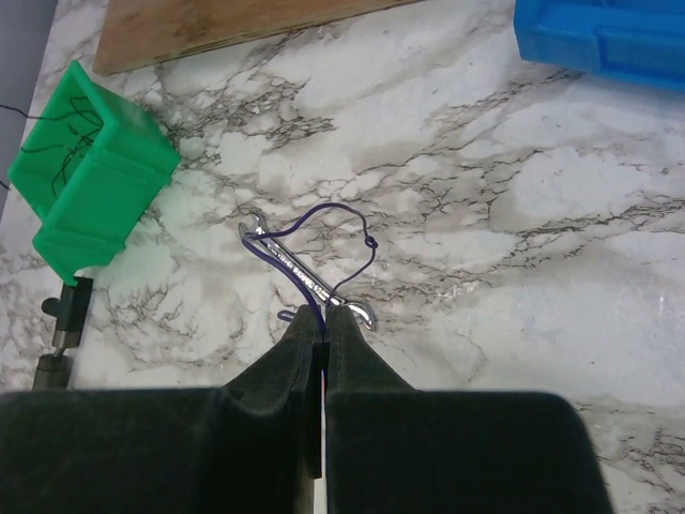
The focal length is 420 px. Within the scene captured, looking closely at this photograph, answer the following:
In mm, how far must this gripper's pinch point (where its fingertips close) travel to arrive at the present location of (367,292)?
141

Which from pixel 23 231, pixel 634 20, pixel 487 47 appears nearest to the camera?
pixel 634 20

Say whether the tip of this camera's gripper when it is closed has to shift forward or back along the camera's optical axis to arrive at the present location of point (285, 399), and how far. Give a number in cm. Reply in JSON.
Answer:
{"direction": "back", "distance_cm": 8.1}

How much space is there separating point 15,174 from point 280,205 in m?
0.300

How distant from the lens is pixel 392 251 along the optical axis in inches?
11.21

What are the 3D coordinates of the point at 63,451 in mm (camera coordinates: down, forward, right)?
(14, 31, -21)

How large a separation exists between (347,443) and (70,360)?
0.525m

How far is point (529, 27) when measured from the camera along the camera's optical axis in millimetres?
208

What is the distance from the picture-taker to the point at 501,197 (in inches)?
10.04

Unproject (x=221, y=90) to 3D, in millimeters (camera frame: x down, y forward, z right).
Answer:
(-163, 403, -120)

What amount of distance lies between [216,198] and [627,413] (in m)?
0.336

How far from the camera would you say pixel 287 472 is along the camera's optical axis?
2.27 inches

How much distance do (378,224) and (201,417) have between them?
26.6 centimetres

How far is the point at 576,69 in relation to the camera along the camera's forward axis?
222 mm

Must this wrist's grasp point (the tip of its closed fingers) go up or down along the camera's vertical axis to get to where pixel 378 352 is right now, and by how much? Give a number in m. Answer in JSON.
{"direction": "down", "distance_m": 0.042}

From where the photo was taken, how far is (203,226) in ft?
1.252

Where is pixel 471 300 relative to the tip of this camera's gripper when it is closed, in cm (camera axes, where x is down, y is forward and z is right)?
(0.5, 10.4, 8.2)

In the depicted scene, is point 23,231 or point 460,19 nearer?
point 460,19

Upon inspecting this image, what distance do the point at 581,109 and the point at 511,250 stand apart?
9.0 centimetres

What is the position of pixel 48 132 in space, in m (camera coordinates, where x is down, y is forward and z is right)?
(-0.127, 0.414, -0.296)

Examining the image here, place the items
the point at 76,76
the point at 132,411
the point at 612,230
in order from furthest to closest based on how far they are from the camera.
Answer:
the point at 76,76, the point at 612,230, the point at 132,411

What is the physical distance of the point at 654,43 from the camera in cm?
18.3

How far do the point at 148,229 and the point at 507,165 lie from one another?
13.46 inches

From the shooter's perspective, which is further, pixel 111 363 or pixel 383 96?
pixel 111 363

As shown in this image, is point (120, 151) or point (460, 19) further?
point (120, 151)

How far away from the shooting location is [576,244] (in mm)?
230

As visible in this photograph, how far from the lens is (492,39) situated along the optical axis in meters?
0.275
